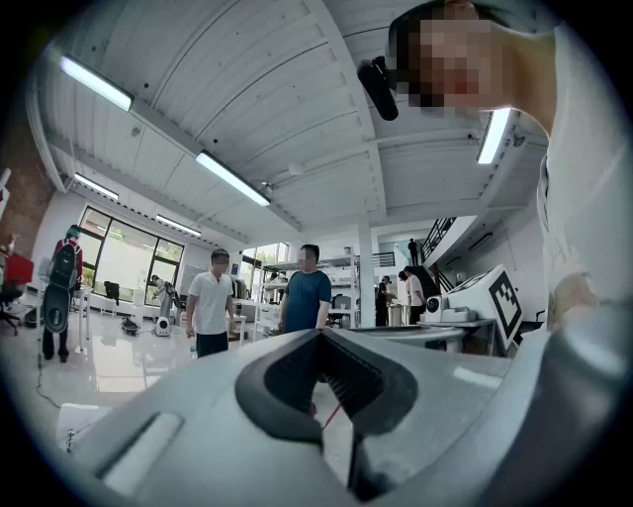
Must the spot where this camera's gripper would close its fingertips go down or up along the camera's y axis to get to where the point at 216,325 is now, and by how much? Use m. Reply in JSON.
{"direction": "down", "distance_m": 0.656}

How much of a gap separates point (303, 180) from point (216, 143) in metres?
1.315

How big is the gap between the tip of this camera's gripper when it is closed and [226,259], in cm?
156.6

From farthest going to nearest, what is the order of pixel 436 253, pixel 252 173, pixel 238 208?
pixel 436 253 > pixel 238 208 > pixel 252 173

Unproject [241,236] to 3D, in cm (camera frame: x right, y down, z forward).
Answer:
(-225.1, -54.1, 409.8)

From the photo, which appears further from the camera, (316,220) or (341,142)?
(316,220)

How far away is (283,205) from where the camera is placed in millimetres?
2778

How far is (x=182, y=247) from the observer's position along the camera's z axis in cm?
404.8

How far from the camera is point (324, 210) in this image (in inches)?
113.78

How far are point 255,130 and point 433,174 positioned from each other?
2461 millimetres

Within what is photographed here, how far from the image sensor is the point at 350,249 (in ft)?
7.561

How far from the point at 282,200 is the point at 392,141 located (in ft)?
6.523

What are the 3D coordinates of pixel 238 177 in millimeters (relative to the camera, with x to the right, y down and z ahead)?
(-990, -959, 1614)

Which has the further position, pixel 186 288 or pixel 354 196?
pixel 186 288

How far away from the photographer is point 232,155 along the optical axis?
1.639 metres

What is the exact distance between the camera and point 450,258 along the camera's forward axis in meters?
4.746

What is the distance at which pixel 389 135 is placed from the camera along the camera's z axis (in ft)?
4.313

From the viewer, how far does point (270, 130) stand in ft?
4.444

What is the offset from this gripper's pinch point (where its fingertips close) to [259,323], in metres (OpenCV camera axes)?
(-1.147, 1.285, 2.531)

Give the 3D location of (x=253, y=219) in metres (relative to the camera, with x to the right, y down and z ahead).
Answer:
(-1.513, -0.825, 3.287)

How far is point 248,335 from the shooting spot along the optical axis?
11.380 feet

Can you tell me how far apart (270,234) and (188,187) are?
2.242 meters

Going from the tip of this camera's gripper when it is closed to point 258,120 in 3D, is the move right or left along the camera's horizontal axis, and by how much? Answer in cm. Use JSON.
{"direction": "left", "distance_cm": 65.2}

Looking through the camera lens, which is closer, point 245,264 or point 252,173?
point 252,173

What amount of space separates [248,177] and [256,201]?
43.3 centimetres

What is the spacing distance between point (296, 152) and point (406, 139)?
1340 millimetres

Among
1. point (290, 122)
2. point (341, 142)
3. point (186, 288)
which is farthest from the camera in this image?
point (186, 288)
